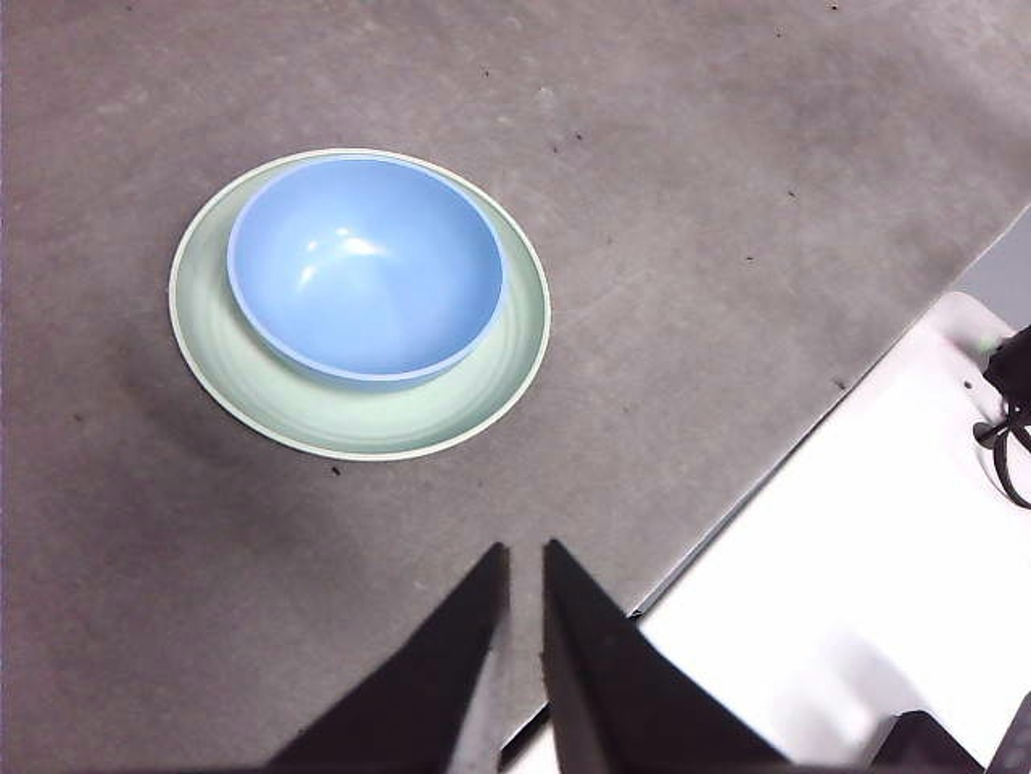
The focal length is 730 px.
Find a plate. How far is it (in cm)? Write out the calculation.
Position in the image: (306, 411)
Edges: (169, 303), (548, 303)
Size in the image = 548 - 169 = 379 px
Physical size ≈ 20.3 cm
Depth = focal length * physical size / size in the image = 730 * 20.3 / 379 = 39.1 cm
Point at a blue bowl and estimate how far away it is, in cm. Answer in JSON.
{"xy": [366, 266], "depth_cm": 43.0}
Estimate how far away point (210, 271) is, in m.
0.398
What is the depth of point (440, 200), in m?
0.429
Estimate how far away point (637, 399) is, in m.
0.435
